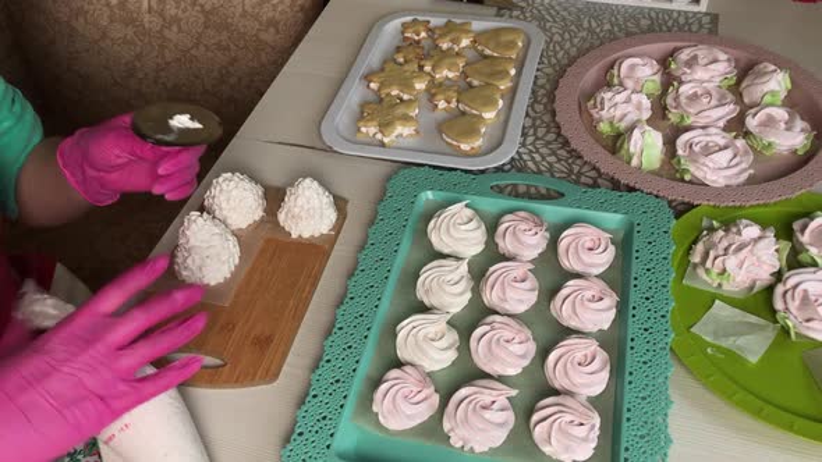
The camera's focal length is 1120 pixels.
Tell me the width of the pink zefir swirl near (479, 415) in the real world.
6 centimeters

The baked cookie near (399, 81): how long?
7 centimeters

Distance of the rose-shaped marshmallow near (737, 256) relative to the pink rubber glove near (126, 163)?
57 centimeters

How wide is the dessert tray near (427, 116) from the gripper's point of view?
22 centimeters

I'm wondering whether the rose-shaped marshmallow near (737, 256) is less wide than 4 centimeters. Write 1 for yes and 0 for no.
0

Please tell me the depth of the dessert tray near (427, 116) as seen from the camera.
123 centimeters

